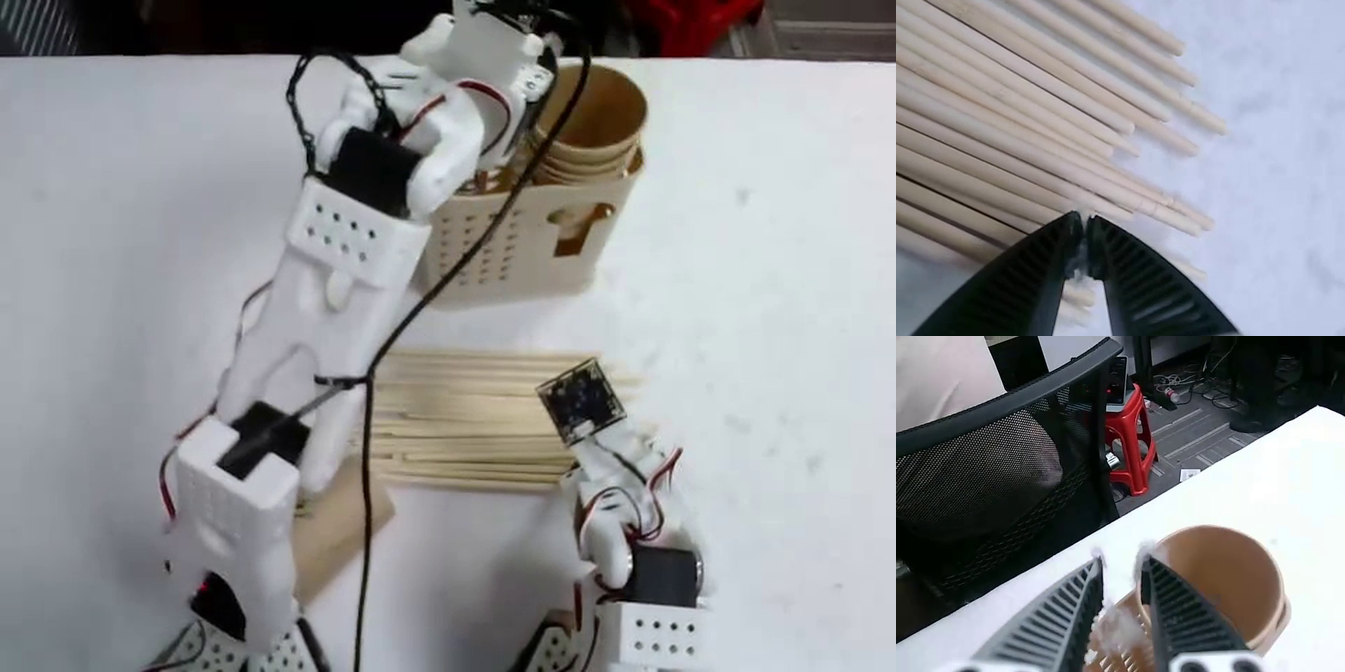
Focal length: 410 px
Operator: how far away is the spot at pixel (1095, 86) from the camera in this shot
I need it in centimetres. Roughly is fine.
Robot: 16 cm.
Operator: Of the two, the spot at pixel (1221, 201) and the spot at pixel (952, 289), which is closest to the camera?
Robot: The spot at pixel (952, 289).
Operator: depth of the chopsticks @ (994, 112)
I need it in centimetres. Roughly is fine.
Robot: 15 cm.
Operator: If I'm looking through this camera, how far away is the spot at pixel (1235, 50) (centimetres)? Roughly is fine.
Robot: 19 cm.
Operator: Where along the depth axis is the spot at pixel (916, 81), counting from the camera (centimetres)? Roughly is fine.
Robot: 14 cm.
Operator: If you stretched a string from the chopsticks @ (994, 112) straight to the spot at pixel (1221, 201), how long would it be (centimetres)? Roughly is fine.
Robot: 10 cm.
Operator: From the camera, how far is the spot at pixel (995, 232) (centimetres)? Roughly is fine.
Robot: 14 cm.
